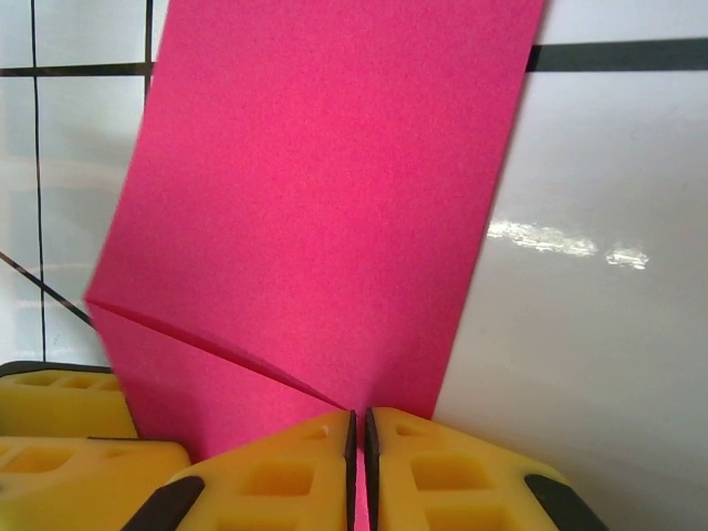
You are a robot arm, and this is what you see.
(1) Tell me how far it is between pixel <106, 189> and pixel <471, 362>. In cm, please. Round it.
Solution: About 15 cm apart.
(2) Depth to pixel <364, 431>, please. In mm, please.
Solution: 96 mm from the camera.
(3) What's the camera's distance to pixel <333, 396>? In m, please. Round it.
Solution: I'd say 0.10 m.
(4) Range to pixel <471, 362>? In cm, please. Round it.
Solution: Pixel <471, 362> sits about 8 cm away.
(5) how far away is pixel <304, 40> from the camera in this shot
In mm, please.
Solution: Pixel <304, 40> sits about 94 mm away.
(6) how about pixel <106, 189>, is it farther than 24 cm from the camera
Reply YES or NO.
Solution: NO
